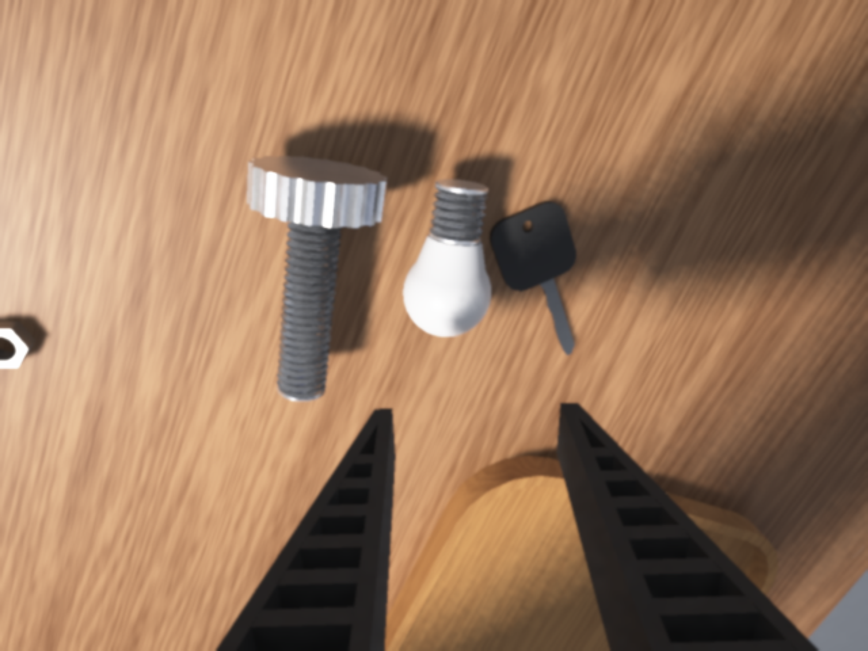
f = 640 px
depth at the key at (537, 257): 9 inches
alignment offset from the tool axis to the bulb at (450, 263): 0 inches to the left, then 1 inch up
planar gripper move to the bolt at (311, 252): 2 inches to the left, then 1 inch up
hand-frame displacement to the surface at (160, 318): 4 inches to the left, then 0 inches up, then 2 inches forward
